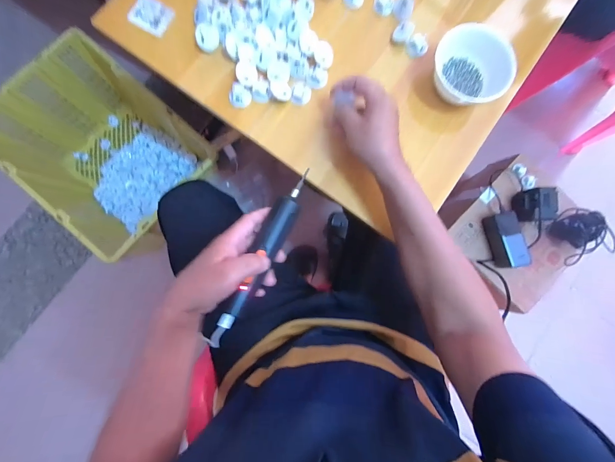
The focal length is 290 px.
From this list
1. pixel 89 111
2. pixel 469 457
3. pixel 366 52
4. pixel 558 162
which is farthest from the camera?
pixel 558 162

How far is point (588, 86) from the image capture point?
0.93 metres

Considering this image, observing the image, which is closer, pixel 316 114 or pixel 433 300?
pixel 433 300

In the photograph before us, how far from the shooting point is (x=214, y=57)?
1.418ft

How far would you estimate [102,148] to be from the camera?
88.8 cm

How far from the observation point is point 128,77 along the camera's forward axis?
0.70 m

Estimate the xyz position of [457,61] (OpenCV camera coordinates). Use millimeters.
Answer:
(234, -265, 447)

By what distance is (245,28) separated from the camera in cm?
43.0

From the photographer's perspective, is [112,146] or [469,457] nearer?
[469,457]

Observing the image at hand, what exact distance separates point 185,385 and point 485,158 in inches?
47.81

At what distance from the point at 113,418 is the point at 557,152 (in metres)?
1.33

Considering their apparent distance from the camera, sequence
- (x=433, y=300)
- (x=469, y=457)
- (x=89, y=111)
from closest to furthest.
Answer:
(x=469, y=457) → (x=433, y=300) → (x=89, y=111)

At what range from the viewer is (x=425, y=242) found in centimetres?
34.6

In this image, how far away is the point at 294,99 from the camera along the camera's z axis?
432mm

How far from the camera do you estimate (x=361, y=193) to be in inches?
16.89

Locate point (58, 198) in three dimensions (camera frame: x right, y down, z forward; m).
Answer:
(-0.751, -0.099, 0.863)

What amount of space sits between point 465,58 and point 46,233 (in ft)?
3.68

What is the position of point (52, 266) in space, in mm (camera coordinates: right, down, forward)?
(-739, 103, 830)

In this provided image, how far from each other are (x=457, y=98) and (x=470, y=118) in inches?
1.48

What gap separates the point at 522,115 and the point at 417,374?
1021mm

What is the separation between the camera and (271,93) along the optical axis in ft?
1.38

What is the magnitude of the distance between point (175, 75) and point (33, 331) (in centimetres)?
88.3

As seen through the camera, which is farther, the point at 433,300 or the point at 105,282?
the point at 105,282
